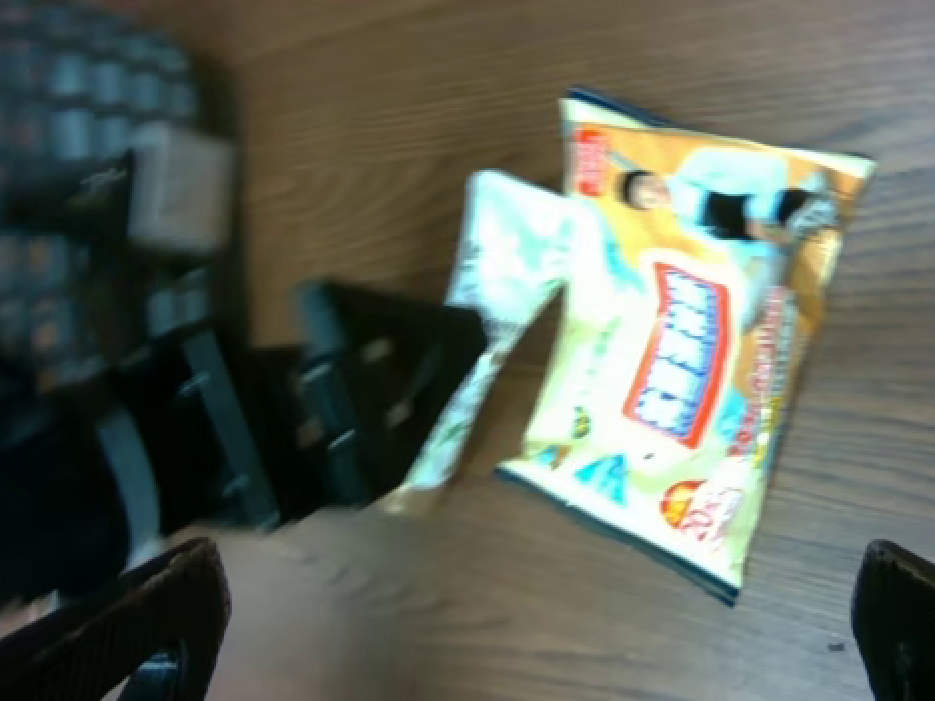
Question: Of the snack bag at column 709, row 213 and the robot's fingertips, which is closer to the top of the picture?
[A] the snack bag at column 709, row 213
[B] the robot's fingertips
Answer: [A] the snack bag at column 709, row 213

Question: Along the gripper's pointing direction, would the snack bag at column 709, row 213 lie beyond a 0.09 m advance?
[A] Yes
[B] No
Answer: [A] Yes

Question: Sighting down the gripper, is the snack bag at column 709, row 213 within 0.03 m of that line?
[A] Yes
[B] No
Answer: [B] No

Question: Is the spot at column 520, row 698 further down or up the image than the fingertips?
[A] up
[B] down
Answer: [B] down

